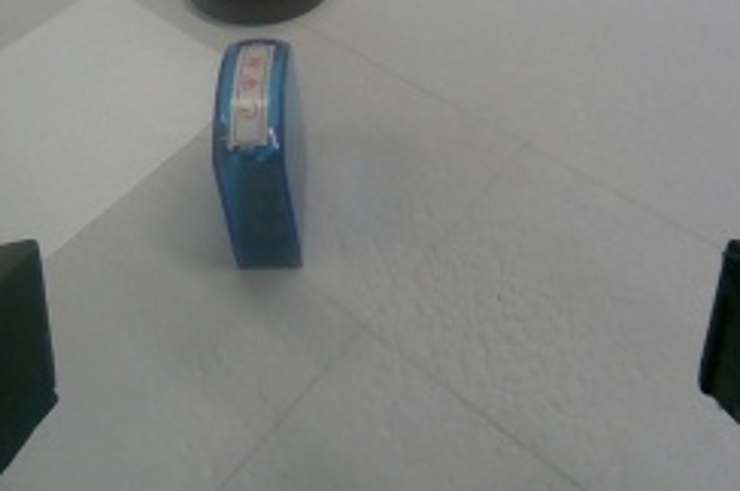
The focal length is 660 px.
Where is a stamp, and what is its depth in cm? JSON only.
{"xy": [259, 150], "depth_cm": 17.1}
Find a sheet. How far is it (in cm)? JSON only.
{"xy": [22, 146], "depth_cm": 25.3}
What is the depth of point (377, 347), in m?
0.198
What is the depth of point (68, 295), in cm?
21.6
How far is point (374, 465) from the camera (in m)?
0.179
